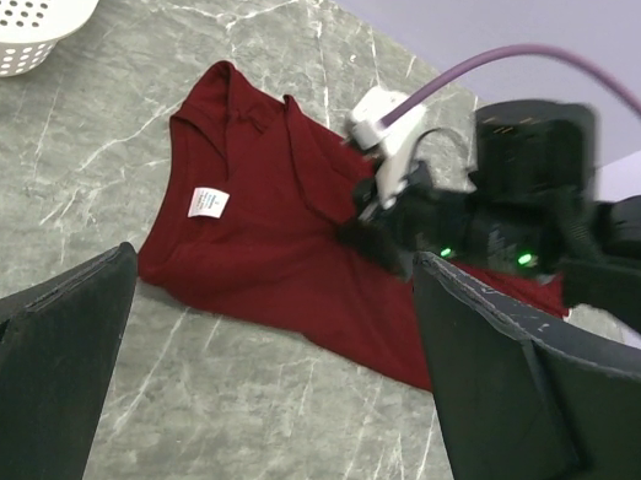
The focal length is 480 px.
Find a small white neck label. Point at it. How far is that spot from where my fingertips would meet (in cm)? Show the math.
Where the fingertips would meet: at (272, 260), depth ~ 14.9 cm
Small white neck label: at (210, 200), depth ~ 43.5 cm
Ahead = object depth - fingertip depth = 43.5 - 14.9 = 28.6 cm
Right of the fingertips ~ -6.7 cm
Down from the fingertips ~ -2.0 cm
Distance = sqrt(ahead**2 + right**2 + down**2) = sqrt(28.6**2 + (-6.7)**2 + (-2.0)**2) = 29.4 cm
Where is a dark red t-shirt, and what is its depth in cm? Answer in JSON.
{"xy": [270, 264], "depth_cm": 44.7}
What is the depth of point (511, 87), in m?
0.81
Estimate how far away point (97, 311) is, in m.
0.12
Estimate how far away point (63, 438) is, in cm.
10.4
